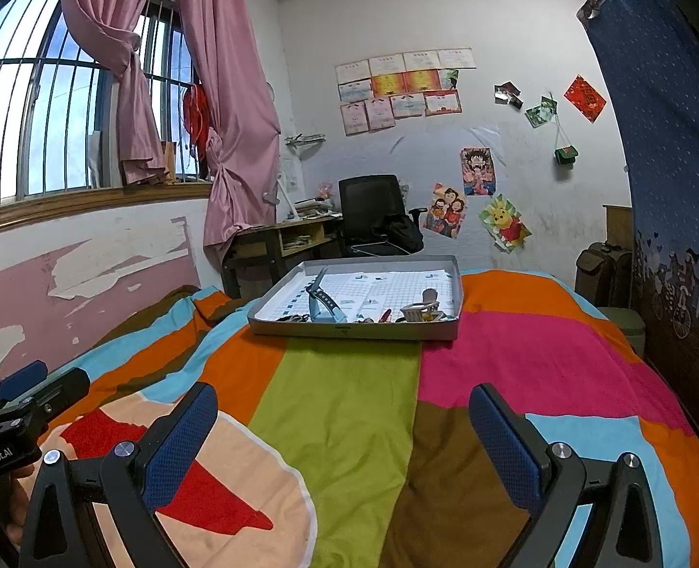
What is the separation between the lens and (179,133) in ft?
4.039

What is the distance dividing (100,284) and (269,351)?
83.8 centimetres

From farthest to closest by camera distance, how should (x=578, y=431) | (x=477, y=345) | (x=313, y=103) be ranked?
(x=313, y=103) → (x=477, y=345) → (x=578, y=431)

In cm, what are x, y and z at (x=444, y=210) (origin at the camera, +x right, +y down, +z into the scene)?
(71.3, -55.7, 213.1)

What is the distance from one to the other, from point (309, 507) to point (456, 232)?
2177mm

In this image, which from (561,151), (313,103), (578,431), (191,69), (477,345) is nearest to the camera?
(578,431)

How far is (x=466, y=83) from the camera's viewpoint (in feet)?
5.894

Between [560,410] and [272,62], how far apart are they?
277.0cm

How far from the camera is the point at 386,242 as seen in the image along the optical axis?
183.3 centimetres

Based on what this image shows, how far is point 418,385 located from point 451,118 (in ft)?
7.213

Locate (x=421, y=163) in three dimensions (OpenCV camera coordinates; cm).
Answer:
(54.8, -91.2, 209.2)

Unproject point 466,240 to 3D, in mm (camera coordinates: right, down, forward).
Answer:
(885, -333, 2130)

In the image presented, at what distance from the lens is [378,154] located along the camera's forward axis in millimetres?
2171

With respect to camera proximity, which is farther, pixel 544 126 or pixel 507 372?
pixel 544 126

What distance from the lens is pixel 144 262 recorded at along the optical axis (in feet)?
3.267

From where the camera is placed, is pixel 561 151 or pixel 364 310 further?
pixel 561 151

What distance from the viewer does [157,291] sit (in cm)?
105.1

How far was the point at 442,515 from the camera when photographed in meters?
0.198

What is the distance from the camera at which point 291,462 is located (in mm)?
297

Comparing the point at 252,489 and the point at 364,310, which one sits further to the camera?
the point at 364,310

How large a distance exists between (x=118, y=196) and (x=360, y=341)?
1.086m

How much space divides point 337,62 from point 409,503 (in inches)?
109.70

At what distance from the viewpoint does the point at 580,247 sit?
1.811 metres
